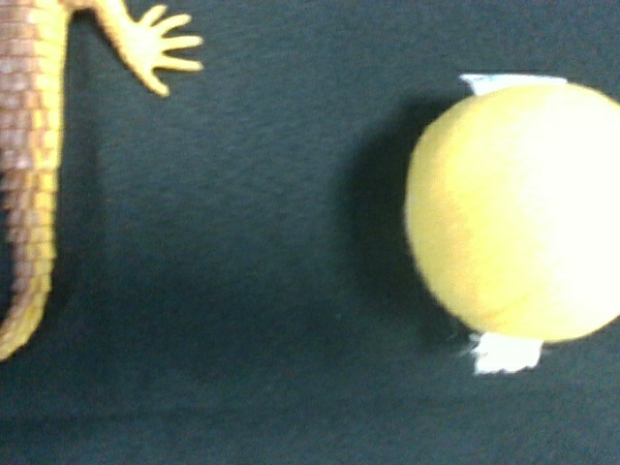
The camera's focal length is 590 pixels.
<question>Distance between point 260,402 and point 146,280 please
Give it in inches. Digits only.</question>
<answer>2.2</answer>
<question>What's the distance to point 260,402 from the camera position? Give it in inches. Digits only.</question>
<answer>7.6</answer>
<question>Would you say point 146,280 lies more than 3.2 inches from where the camera is? Yes or no?</question>
<answer>yes</answer>
